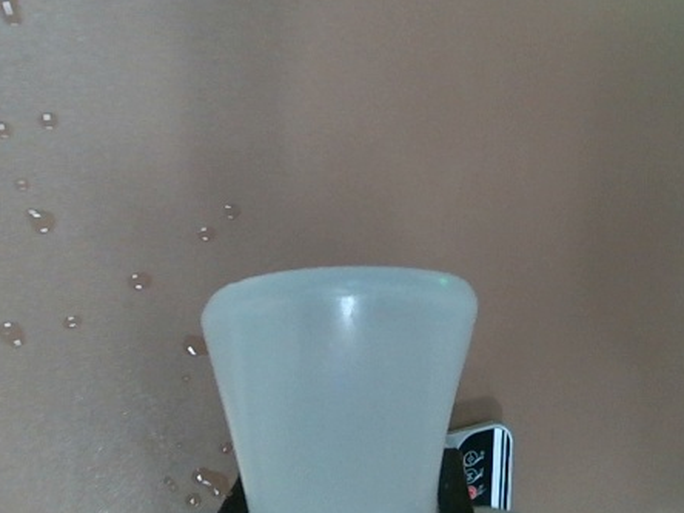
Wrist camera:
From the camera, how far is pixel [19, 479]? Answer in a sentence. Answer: It's about 348 mm away.
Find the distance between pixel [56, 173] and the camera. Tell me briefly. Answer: 323 mm.
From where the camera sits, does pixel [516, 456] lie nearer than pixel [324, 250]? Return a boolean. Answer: false
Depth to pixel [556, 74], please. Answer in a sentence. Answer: It's 416 mm away.
